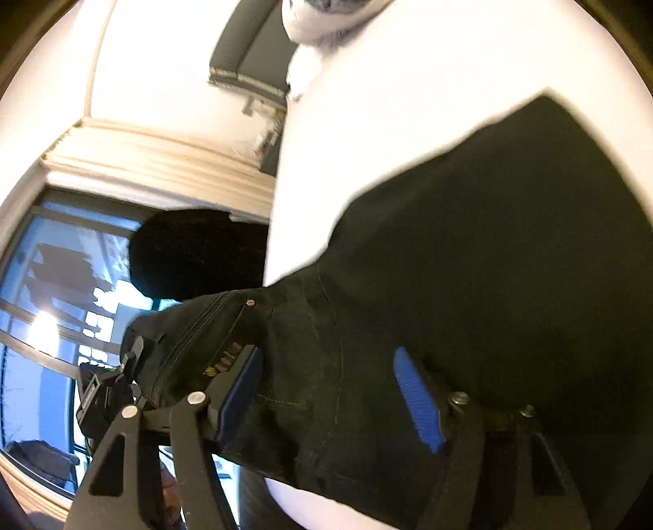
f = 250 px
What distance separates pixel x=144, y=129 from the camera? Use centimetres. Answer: Around 151.2 cm.
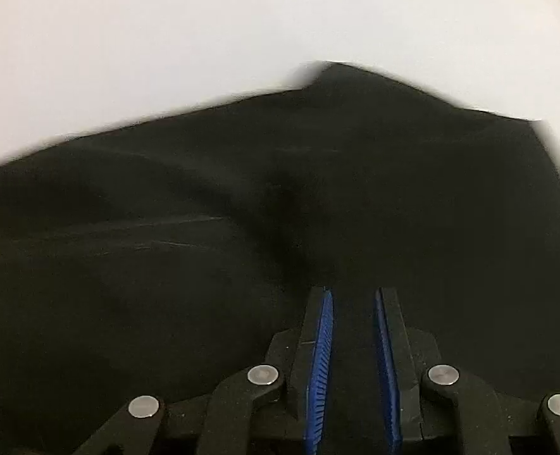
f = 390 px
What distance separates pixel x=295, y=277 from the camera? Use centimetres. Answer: Around 16.3 cm.
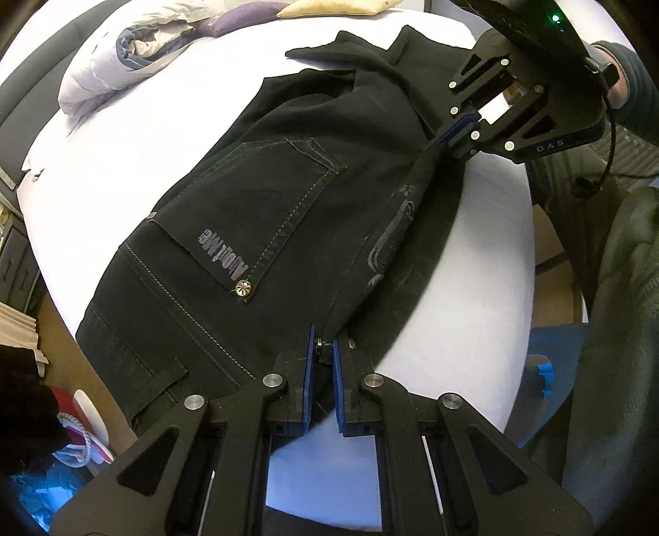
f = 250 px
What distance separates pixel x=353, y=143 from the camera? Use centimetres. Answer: Around 18.1 cm.
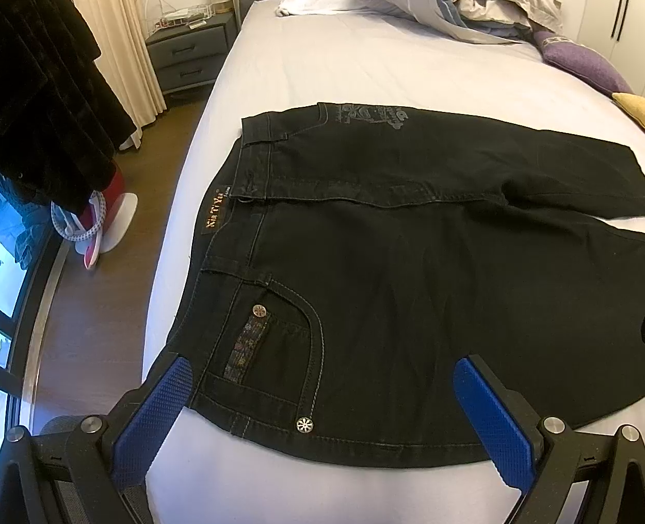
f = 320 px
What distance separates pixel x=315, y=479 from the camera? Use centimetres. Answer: Around 15.8 cm.
